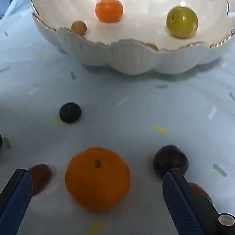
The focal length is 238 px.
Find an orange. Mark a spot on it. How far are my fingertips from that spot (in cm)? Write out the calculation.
Where the fingertips would meet: at (99, 172), depth ≈ 12.9 cm
Orange: at (97, 178), depth ≈ 15.0 cm
Ahead = object depth - fingertip depth = 15.0 - 12.9 = 2.1 cm
Right of the fingertips ≈ -0.1 cm
Down from the fingertips ≈ 1.0 cm
Distance = √(ahead² + right² + down²) = √(2.1² + (-0.1)² + 1.0²) = 2.3 cm
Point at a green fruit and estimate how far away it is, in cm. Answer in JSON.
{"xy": [182, 22], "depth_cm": 30.5}
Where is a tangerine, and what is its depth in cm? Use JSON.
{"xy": [108, 10], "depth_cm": 35.1}
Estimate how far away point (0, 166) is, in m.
0.190
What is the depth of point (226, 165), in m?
0.184
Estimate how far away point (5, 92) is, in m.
0.256
